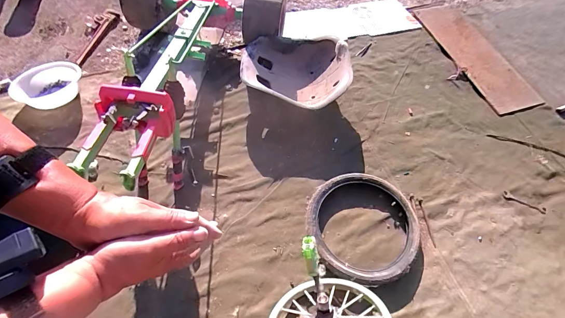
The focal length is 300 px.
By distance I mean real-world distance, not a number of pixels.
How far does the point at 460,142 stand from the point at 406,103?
0.256 m

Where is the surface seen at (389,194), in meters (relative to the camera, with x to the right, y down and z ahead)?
(0.371, 0.122, 1.046)

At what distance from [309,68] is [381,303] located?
0.975m

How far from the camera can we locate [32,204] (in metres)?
0.302

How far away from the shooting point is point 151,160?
3.688 ft

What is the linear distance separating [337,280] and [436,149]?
2.046ft

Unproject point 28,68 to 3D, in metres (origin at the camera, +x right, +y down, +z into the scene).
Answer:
(-1.129, -0.402, 1.344)

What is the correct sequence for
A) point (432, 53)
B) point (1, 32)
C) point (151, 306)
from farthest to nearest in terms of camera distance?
1. point (1, 32)
2. point (432, 53)
3. point (151, 306)

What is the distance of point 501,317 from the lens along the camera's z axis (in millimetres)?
883

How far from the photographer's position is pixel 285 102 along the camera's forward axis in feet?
3.998

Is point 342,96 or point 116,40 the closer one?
point 342,96

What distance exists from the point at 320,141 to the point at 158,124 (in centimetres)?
60.0

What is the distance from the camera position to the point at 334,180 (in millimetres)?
1058

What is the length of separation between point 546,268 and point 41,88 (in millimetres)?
2018

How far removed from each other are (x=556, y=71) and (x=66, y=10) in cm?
232.6

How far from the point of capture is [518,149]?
1.131 meters

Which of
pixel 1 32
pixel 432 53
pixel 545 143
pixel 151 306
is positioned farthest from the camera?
pixel 1 32

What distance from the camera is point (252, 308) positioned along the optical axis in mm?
896

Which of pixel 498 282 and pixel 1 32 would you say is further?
pixel 1 32

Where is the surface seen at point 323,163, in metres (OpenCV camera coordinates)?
(0.156, 0.018, 1.153)

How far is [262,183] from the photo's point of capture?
1104mm

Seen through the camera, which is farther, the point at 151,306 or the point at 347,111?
the point at 347,111

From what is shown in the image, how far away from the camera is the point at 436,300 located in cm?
90.9
